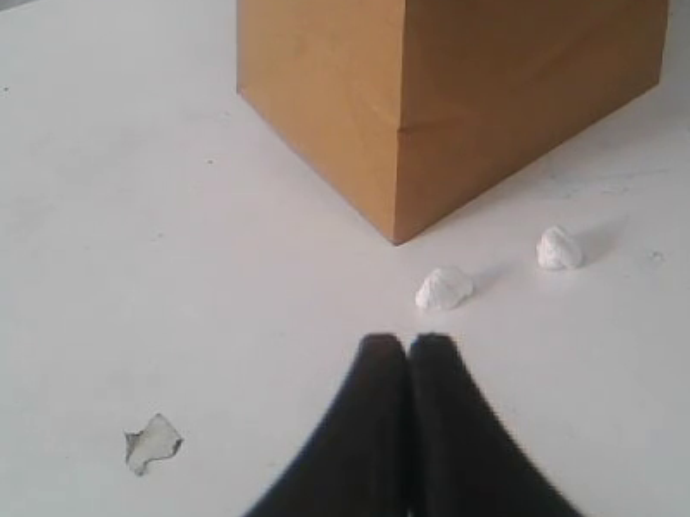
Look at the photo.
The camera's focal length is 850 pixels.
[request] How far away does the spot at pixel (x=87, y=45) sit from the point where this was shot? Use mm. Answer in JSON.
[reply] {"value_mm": 639}
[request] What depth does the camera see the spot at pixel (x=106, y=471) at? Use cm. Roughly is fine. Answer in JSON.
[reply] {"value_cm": 33}
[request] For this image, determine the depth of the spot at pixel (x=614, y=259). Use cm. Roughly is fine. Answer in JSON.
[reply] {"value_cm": 38}
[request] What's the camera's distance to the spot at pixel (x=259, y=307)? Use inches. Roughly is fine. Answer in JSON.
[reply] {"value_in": 15}
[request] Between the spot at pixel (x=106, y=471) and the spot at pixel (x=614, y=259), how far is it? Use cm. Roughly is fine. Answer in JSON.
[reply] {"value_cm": 23}
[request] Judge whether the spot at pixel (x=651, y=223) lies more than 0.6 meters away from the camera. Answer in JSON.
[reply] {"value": false}
